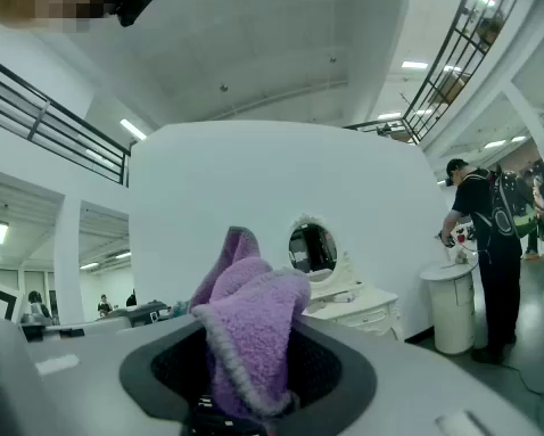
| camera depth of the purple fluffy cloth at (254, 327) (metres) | 0.074 |
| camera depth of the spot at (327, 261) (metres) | 1.634 |
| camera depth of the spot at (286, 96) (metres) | 4.530 |
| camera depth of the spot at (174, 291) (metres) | 1.667 |
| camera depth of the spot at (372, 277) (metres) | 1.495 |
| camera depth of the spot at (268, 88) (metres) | 4.248 |
